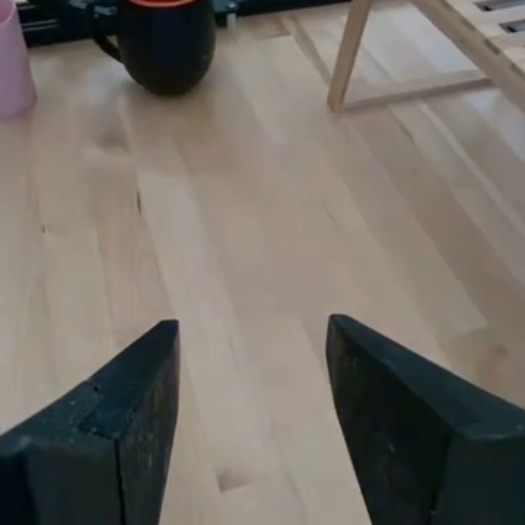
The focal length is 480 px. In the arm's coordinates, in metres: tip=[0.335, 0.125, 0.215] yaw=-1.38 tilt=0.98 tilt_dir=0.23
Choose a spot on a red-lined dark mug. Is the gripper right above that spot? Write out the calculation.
Red-lined dark mug: at (165, 50)
Going straight down, the gripper lands at: (243, 505)
Error right in the image ≈ -0.062 m
Error up in the image ≈ 0.393 m
Image right, in the arm's axes = (cos(yaw), sin(yaw)) = (cos(-1.38), sin(-1.38)) = (0.190, -0.982)
Image up, in the arm's axes = (-sin(yaw), cos(yaw)) = (0.982, 0.190)
Move = error right * image right + error up * image up = -0.062 * (0.190, -0.982) + 0.393 * (0.982, 0.190) = (0.374, 0.136) m
Target = tip + move = (0.335, 0.125) + (0.374, 0.136) = (0.709, 0.261) m
Length of the move = sqrt(0.374^2 + 0.136^2) = 0.398 m
Lined up (within 0.02 m)? 0.398 >= 0.02, so no
